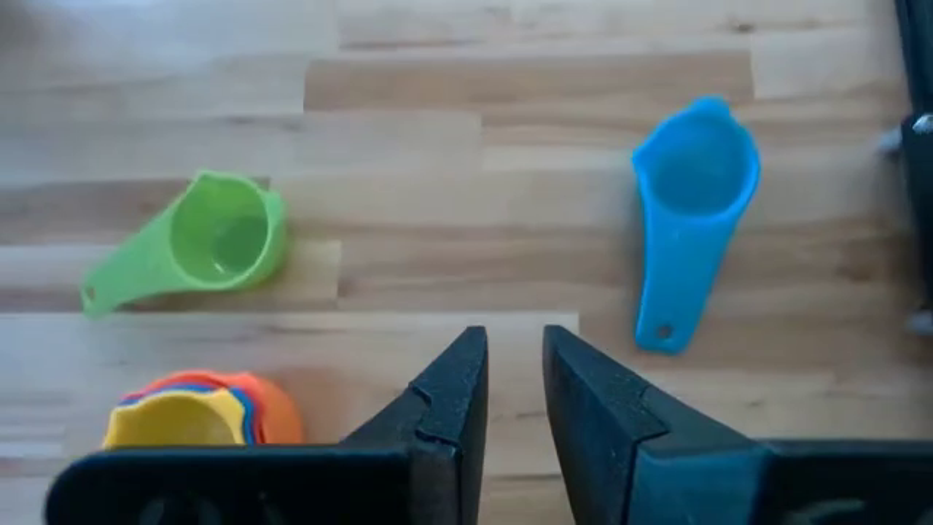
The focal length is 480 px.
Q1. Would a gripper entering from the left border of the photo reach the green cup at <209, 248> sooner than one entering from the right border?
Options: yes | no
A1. yes

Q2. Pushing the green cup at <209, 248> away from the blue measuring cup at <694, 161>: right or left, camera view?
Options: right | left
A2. left

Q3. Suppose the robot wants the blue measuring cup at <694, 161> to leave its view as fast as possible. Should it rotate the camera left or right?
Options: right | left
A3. left

